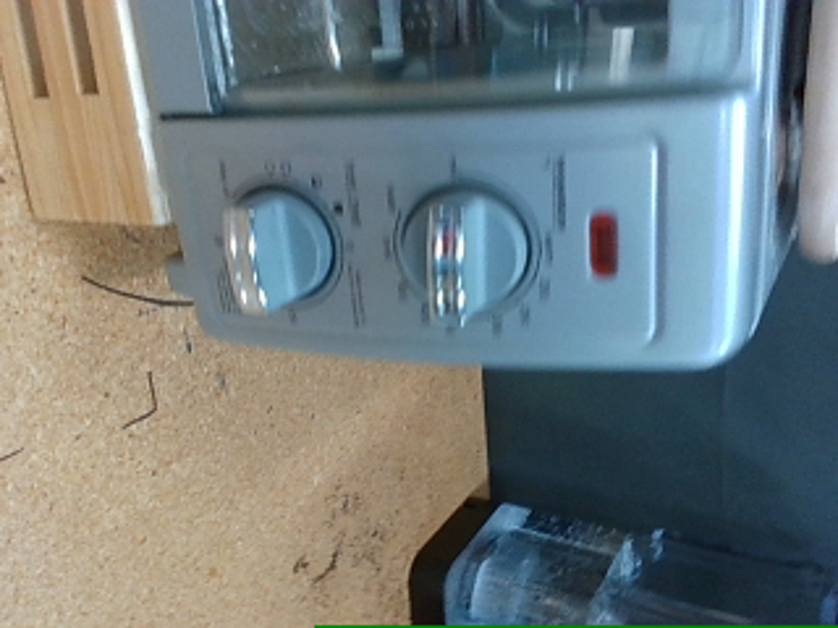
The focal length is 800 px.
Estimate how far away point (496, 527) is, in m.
0.632
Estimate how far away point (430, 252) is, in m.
0.216
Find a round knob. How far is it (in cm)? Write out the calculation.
Pixel: (278, 236)
Endpoints: (280, 189), (280, 307)
Span in the image = 307 - 189 = 118 px
Actual span ≈ 3.6 cm
Distance from the camera = focal length * actual span / span in the image = 800 * 3.6 / 118 = 24.4 cm
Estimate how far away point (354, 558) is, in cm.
52.2
